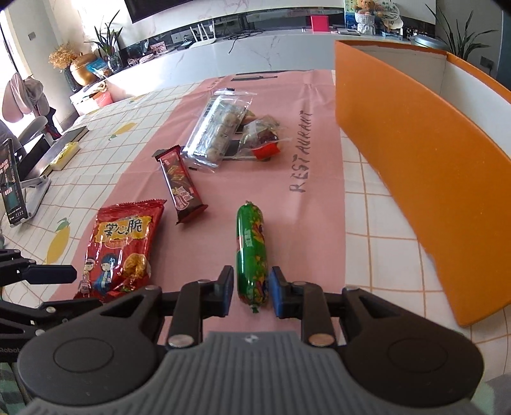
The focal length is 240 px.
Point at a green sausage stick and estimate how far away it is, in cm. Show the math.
Pixel: (252, 252)
Opposite edges: (236, 257), (266, 257)
Span in pixels = 266 − 236 = 30 px
Real span ≈ 1.9 cm
Distance from the camera = focal length × real span / span in pixels = 240 × 1.9 / 30 = 15.2 cm
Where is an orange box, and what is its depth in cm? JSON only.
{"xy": [415, 153], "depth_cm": 15.1}
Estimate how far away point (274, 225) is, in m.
0.208
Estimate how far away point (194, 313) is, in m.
0.073
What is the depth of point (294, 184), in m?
0.233
